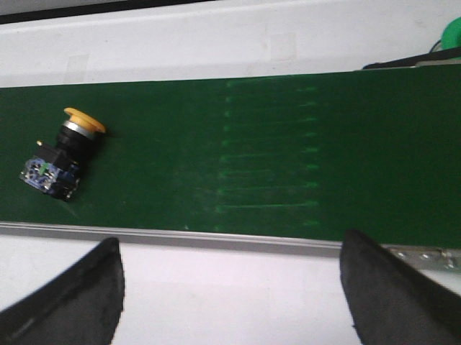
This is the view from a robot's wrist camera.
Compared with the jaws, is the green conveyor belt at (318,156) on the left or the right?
Right
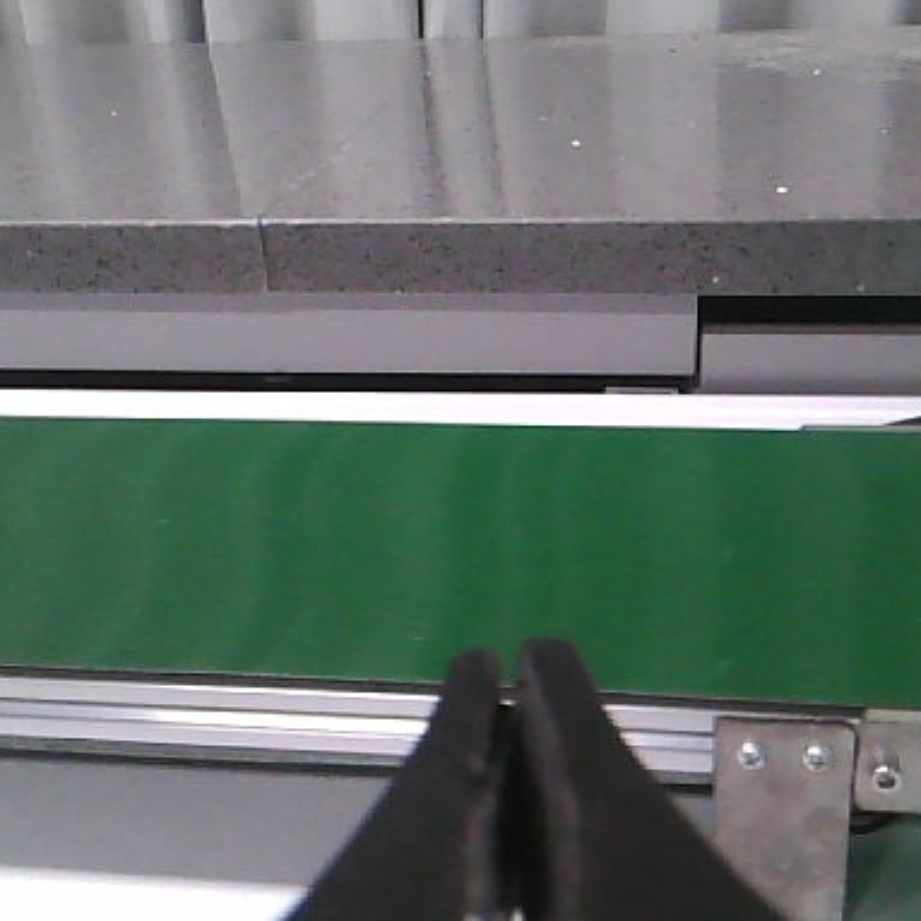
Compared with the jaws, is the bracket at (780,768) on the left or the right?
Right
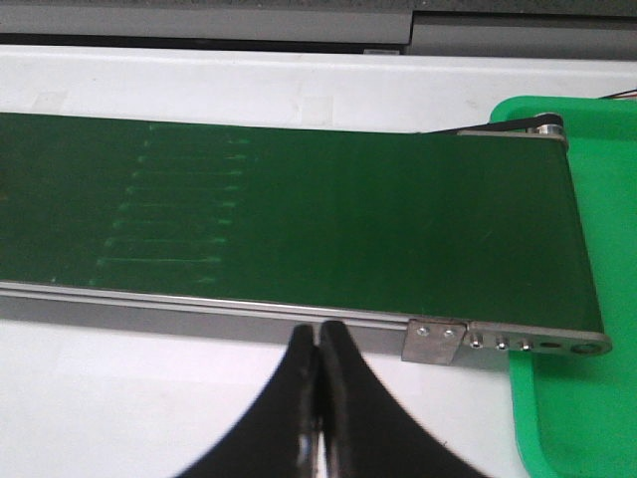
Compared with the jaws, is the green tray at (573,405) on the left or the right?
Right
